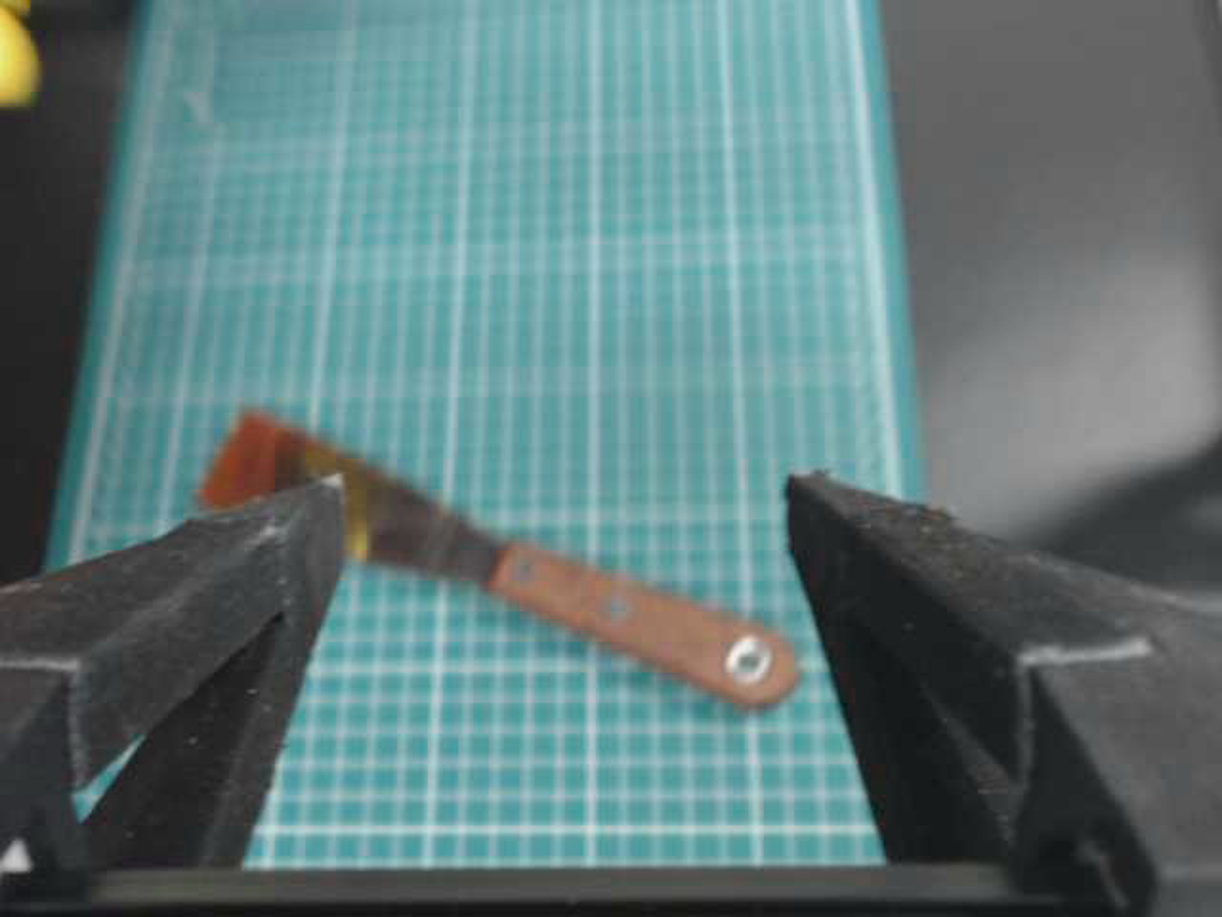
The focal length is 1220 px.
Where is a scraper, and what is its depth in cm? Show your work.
Pixel: (575, 583)
Opposite edges: (217, 453), (799, 669)
Apparent span = sqrt((799 - 217)^2 + (669 - 453)^2) = 621 px
Actual span ≈ 21.7 cm
Distance from the camera = focal length * actual span / apparent span = 1220 * 21.7 / 621 = 42.6 cm
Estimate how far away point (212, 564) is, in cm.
11.3
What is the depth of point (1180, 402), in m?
0.413
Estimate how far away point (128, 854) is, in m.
0.117
